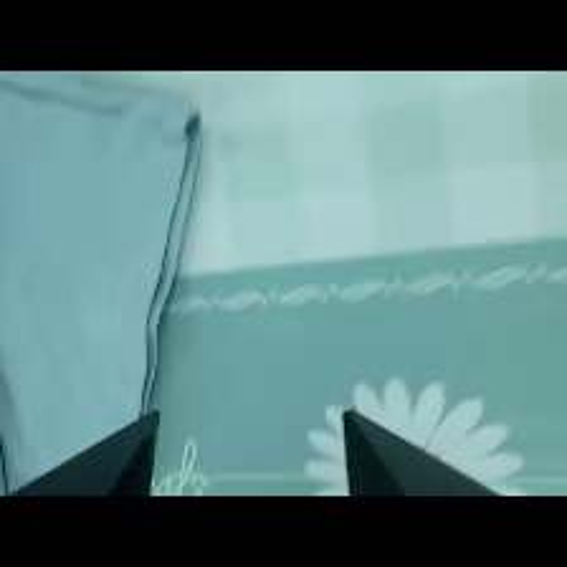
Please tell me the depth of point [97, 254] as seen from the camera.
370 mm
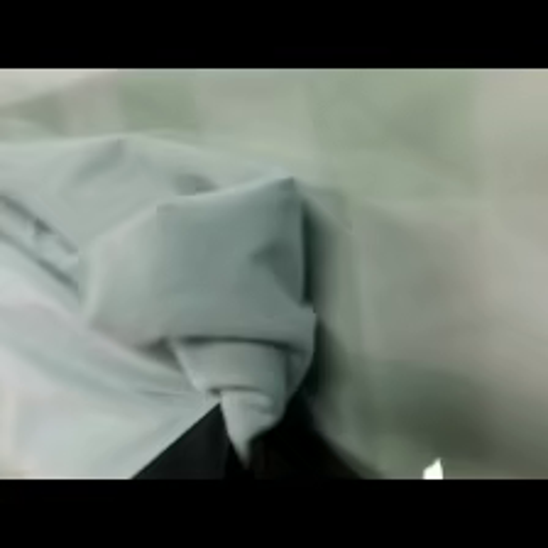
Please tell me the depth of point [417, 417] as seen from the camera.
135 mm
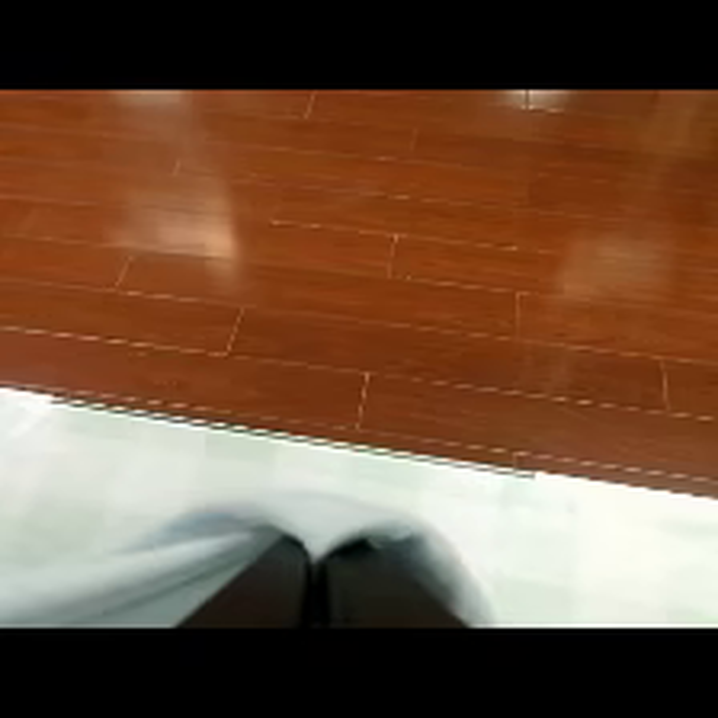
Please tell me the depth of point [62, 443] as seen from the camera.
381 mm
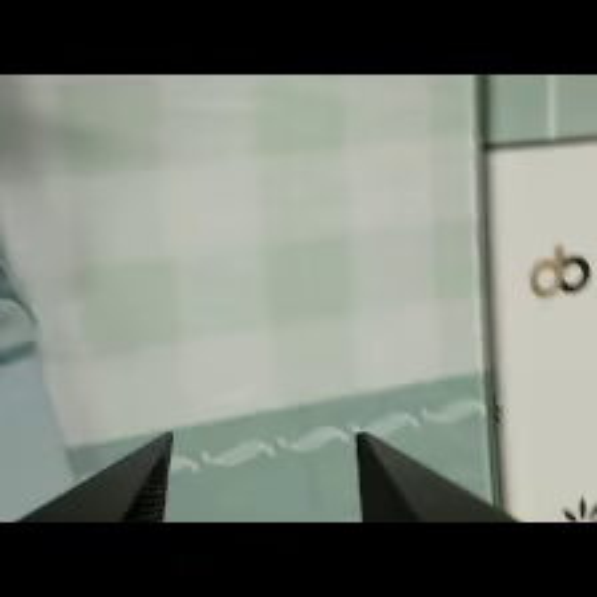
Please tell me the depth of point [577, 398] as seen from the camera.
331 mm
